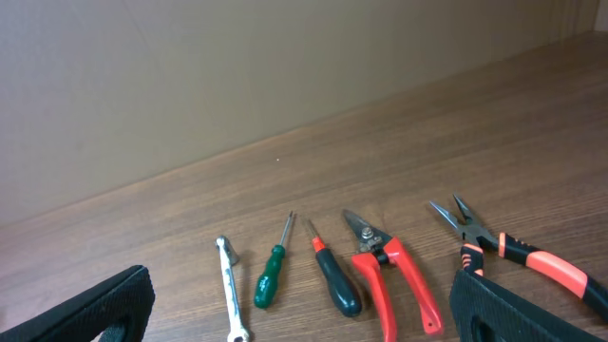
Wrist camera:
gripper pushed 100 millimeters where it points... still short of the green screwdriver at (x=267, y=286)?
Yep.

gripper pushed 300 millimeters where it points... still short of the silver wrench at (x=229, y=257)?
Nope.

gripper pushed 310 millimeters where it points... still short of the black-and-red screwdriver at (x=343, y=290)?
Nope.

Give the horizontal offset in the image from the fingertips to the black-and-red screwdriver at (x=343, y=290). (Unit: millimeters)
right by 36

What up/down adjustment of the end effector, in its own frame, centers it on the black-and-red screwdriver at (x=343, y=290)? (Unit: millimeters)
down by 135

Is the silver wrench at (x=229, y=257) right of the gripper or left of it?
left

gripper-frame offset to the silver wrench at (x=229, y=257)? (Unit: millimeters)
left by 84, then down by 168, then forward by 208

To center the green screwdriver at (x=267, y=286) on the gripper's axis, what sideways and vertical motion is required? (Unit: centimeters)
left by 3.4, then down by 15.7

